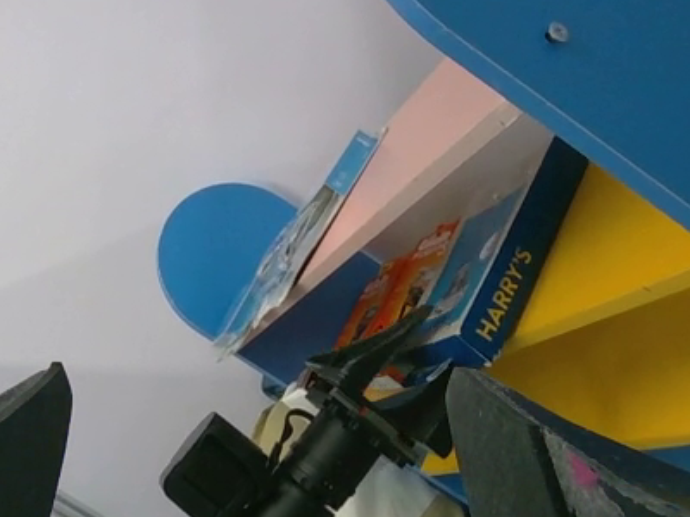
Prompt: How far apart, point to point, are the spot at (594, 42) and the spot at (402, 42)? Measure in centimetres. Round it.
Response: 43 centimetres

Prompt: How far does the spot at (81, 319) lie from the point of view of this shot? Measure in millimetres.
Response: 948 millimetres

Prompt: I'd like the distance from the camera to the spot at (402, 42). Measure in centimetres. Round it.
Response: 75 centimetres

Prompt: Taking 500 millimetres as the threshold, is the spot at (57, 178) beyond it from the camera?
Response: yep

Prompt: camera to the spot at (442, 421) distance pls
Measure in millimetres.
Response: 482 millimetres

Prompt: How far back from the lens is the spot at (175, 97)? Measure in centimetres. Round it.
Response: 79 centimetres

